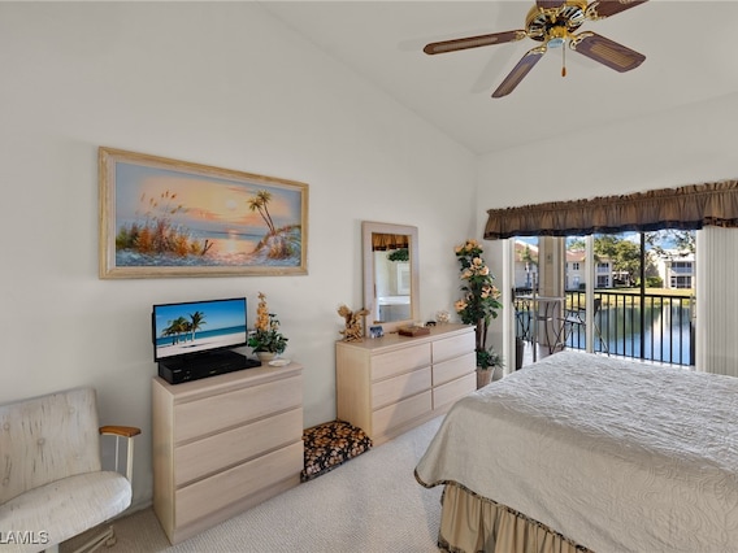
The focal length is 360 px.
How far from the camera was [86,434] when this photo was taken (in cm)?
187

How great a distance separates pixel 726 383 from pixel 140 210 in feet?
11.9

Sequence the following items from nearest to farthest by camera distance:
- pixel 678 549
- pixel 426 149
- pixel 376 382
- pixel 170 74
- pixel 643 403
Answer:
1. pixel 678 549
2. pixel 643 403
3. pixel 170 74
4. pixel 376 382
5. pixel 426 149

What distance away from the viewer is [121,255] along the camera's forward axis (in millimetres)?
2122

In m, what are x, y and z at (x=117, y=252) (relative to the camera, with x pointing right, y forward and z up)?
(-1.47, 2.11, 0.14)

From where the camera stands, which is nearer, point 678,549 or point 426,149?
point 678,549

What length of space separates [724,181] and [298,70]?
11.9ft

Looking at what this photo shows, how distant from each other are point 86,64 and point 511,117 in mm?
3463

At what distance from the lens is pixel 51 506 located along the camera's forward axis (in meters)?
1.55

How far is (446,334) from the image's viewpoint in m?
3.46

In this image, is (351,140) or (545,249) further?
(545,249)

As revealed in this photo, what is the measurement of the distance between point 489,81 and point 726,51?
1597 mm

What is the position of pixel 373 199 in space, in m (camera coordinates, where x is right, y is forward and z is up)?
(0.05, 3.50, 0.76)

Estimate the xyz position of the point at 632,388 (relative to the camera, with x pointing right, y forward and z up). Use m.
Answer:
(1.50, 2.01, -0.64)

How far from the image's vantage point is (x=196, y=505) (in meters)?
1.95

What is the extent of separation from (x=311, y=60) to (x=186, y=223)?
69.3 inches

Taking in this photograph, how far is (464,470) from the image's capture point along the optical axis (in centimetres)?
171

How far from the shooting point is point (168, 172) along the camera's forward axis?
228 cm

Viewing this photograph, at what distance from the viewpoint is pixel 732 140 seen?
2.89 metres

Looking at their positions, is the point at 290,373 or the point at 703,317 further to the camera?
the point at 703,317

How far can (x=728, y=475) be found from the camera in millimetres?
1193

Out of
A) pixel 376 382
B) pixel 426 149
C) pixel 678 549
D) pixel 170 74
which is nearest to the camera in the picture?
pixel 678 549

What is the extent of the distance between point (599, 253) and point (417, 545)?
3.44 m
